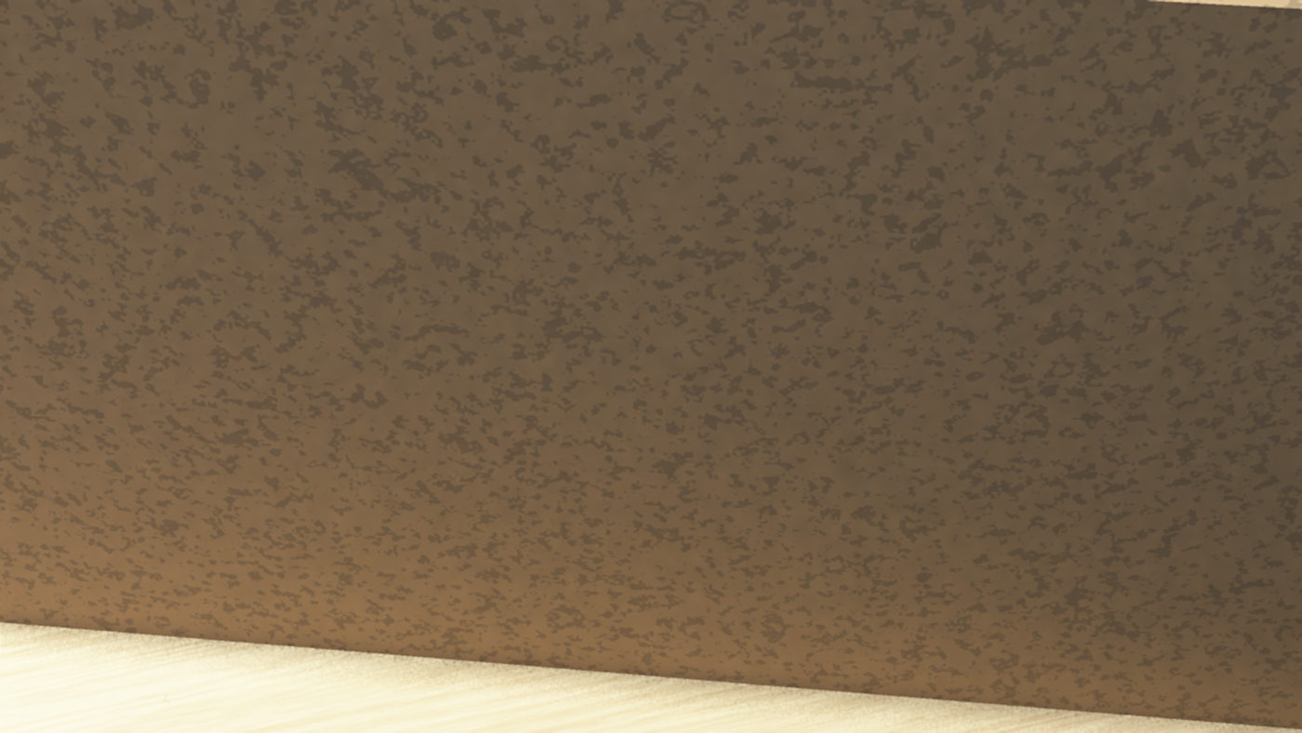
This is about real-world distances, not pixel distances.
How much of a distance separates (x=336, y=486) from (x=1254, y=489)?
6.46 inches

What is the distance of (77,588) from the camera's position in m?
0.321

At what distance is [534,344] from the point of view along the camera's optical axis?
255mm

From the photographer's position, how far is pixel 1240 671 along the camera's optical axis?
0.998ft

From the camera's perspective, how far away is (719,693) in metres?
0.322

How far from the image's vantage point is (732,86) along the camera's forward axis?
214 mm

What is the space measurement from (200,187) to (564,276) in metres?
0.057

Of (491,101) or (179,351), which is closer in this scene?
(491,101)

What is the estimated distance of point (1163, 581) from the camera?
28.6cm

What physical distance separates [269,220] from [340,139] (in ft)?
0.072

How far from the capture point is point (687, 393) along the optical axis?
0.260 m

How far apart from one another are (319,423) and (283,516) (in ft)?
0.100

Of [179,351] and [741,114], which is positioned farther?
[179,351]

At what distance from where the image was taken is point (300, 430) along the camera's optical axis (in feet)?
0.908

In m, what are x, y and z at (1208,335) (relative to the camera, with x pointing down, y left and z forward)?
(-0.005, -0.087, 0.239)

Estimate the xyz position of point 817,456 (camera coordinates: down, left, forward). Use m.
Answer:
(0.016, -0.029, 0.269)

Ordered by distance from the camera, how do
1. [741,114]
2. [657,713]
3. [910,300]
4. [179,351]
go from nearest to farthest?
[741,114] < [910,300] < [179,351] < [657,713]

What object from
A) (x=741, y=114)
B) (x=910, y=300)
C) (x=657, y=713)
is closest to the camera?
(x=741, y=114)

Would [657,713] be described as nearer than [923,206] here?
No

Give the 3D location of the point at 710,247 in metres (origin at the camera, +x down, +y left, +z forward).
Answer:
(-0.018, -0.009, 0.236)

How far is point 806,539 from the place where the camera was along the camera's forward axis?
28.6 cm

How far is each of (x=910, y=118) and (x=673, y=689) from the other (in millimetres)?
152

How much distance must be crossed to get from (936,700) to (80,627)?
18.3 centimetres
